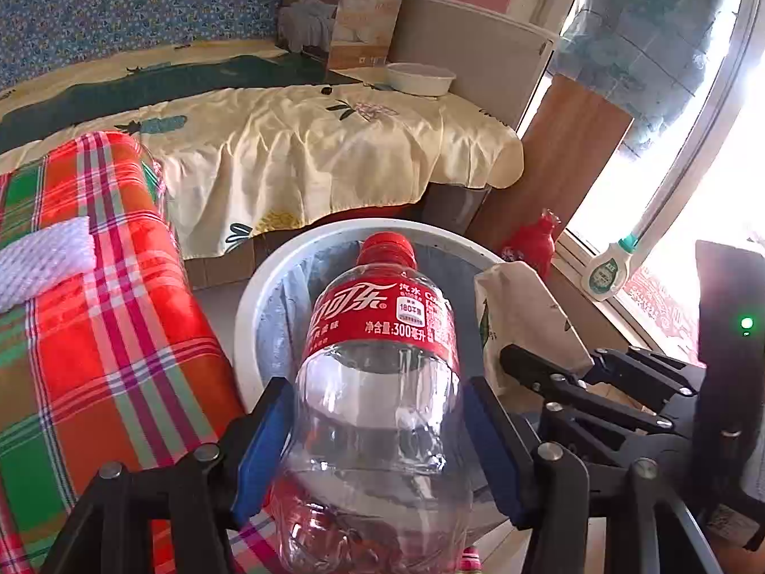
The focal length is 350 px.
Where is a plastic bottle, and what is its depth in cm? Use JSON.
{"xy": [372, 493], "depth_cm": 8.3}
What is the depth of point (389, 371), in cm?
10.2
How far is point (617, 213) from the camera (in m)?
0.972
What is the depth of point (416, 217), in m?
1.200
